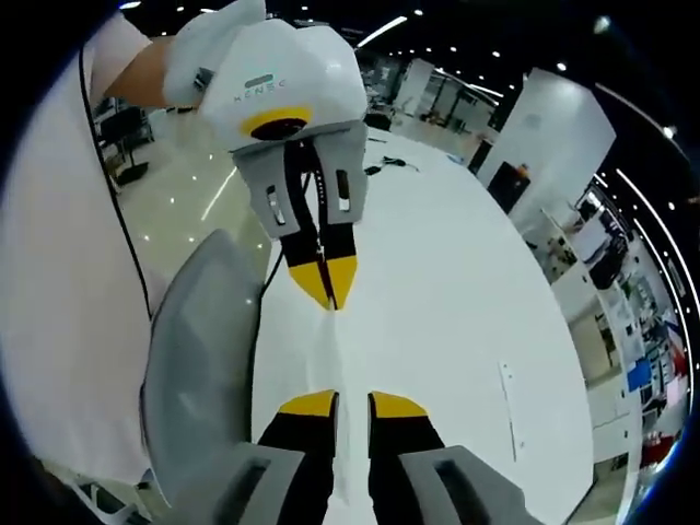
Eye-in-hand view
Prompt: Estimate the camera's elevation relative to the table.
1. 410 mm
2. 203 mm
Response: 1

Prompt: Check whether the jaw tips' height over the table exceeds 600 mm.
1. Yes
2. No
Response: 2

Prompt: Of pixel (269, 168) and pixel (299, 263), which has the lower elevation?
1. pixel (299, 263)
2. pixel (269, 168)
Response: 1

